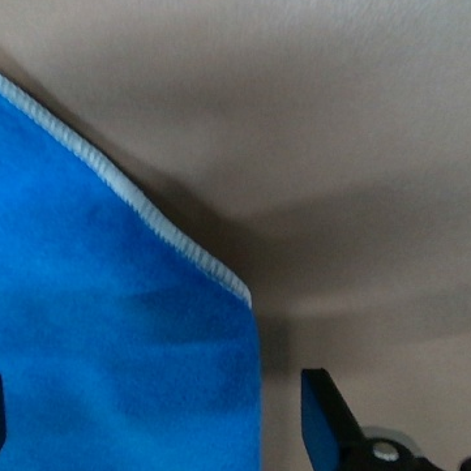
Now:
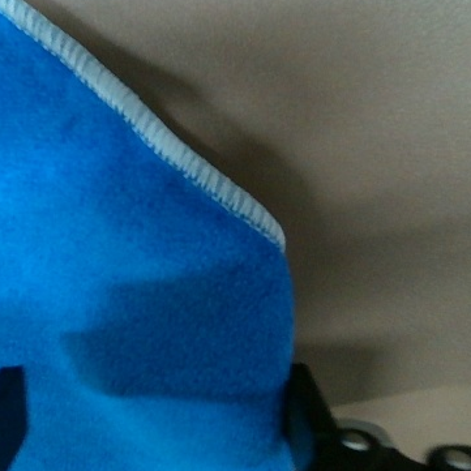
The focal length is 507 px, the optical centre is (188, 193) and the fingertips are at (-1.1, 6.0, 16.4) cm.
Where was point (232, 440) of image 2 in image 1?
[212, 445]
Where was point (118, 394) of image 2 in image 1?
[122, 413]
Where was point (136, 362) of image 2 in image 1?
[137, 385]
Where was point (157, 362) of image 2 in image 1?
[154, 385]
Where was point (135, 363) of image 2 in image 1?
[136, 387]
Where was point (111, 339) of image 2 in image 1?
[118, 369]
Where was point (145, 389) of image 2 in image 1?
[145, 407]
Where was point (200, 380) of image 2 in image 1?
[187, 398]
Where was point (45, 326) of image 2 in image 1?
[63, 360]
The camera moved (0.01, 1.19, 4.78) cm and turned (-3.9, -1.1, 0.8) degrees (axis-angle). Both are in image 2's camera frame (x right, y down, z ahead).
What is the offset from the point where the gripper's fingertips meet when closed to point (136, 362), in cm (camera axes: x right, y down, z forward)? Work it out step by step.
Match in image 1: (137, 385)
Lens distortion: small, but the shift is too small to rely on once the turn is undone
Depth ≈ 14.6 cm
Right of the camera = (x − centre x) × depth ÷ focal length = (136 − 188) × 14.6 ÷ 507 = -1.5 cm
Down from the camera = (y − centre y) × depth ÷ focal length = (362 − 193) × 14.6 ÷ 507 = 4.9 cm
Offset = (right, down, depth) − fingertips = (-1.5, 4.9, 14.6) − (-1.1, 6.0, 16.4) = (-0.4, -1.1, -1.8) cm
Between the fingers? maybe
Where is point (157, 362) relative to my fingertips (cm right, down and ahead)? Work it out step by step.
Match in image 1: (154, 385)
Lens distortion: small, but the shift is too small to rely on once the turn is undone
Depth ≈ 14.4 cm
Right of the camera = (x − centre x) × depth ÷ focal length = (157 − 188) × 14.4 ÷ 507 = -0.9 cm
Down from the camera = (y − centre y) × depth ÷ focal length = (362 − 193) × 14.4 ÷ 507 = 4.8 cm
Offset = (right, down, depth) − fingertips = (-0.9, 4.8, 14.4) − (-1.1, 6.0, 16.4) = (0.2, -1.2, -2.0) cm
Between the fingers? maybe
